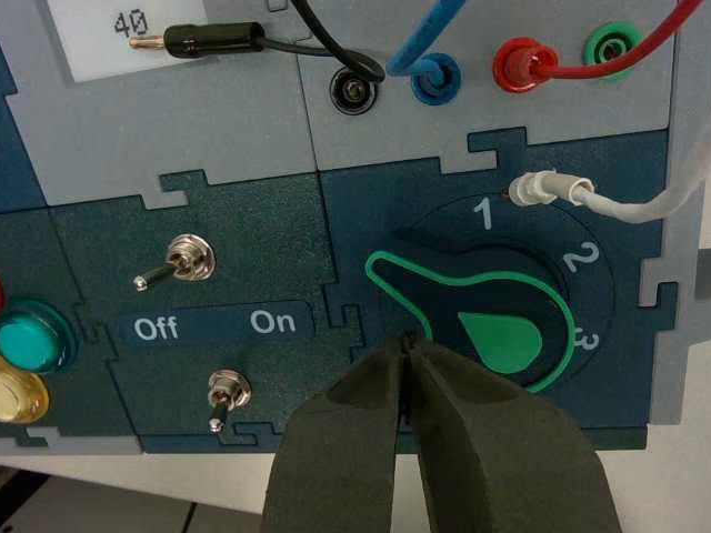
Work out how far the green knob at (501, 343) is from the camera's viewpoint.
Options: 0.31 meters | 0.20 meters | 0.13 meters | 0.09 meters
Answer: 0.13 meters
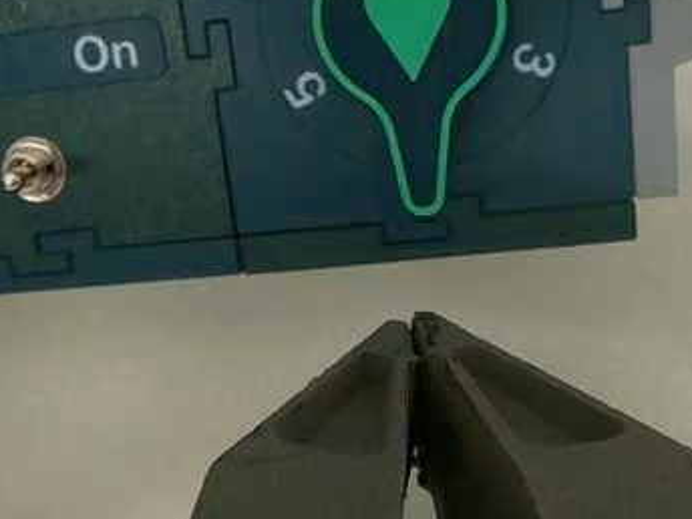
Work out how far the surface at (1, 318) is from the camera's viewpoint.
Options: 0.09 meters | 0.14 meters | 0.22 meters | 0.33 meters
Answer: 0.33 meters
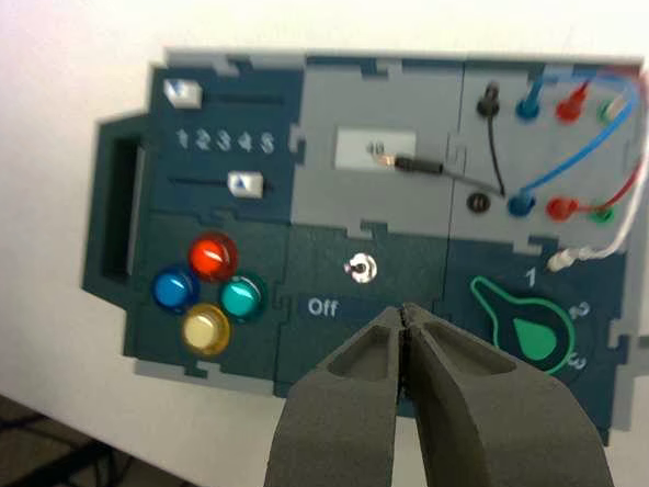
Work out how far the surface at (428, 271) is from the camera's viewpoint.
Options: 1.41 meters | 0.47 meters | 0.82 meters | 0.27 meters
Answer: 0.27 meters
